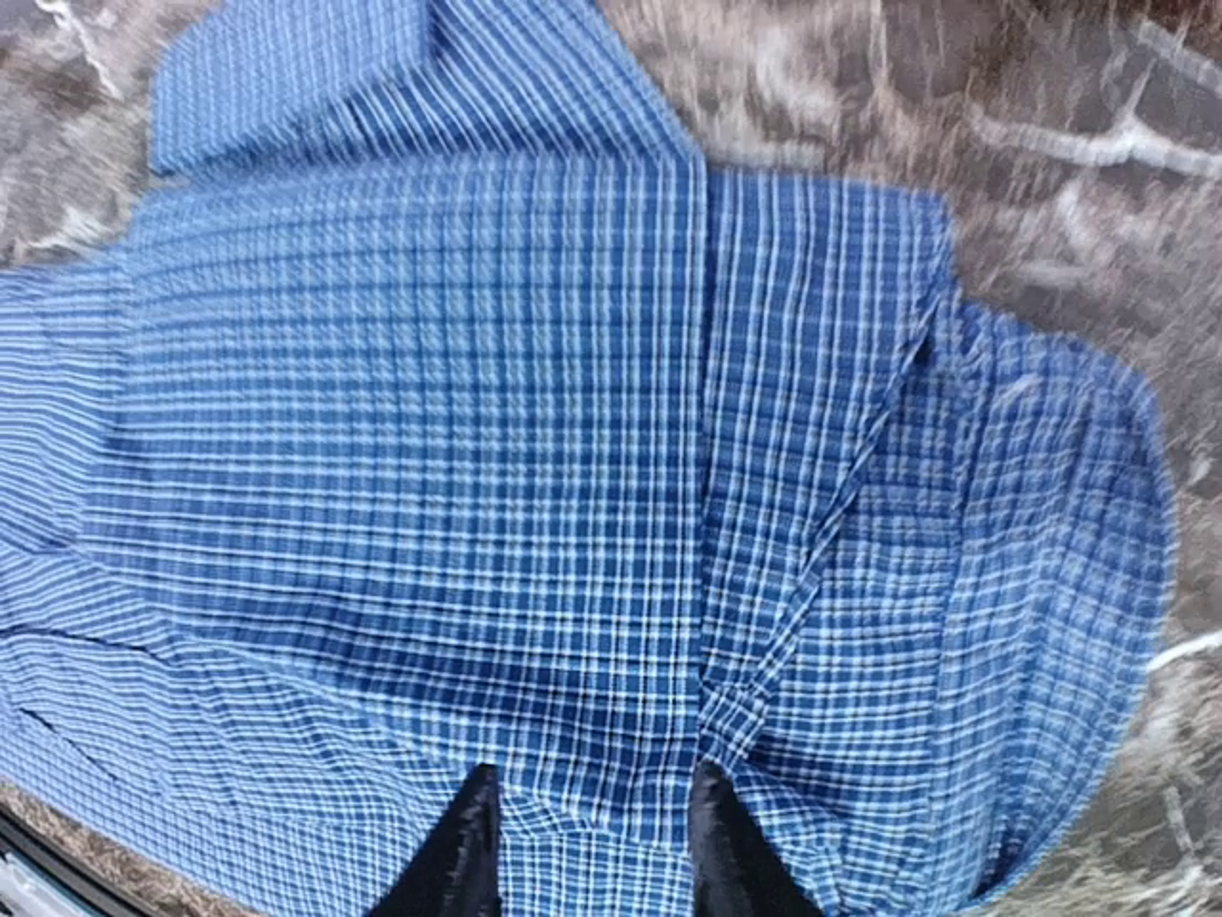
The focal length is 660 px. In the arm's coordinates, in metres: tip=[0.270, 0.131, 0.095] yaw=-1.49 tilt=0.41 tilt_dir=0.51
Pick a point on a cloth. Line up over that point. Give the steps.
Cloth: pixel (468, 428)
Going straight down, the gripper lands at: (643, 651)
Error right in the picture: about -0.047 m
Error up in the picture: about 0.054 m
Picture right, in the arm's axes = (cos(yaw), sin(yaw)) = (cos(-1.49), sin(-1.49)) = (0.081, -0.997)
Picture up, in the arm's axes = (-sin(yaw), cos(yaw)) = (0.997, 0.081)
Move = error right * picture right + error up * picture up = -0.047 * (0.081, -0.997) + 0.054 * (0.997, 0.081) = (0.050, 0.051) m
Target = tip + move = (0.270, 0.131) + (0.050, 0.051) = (0.320, 0.182) m
Length of the move = sqrt(0.050^2 + 0.051^2) = 0.071 m
Lined up before moving (within 0.02 m)? 0.071 >= 0.02, so no
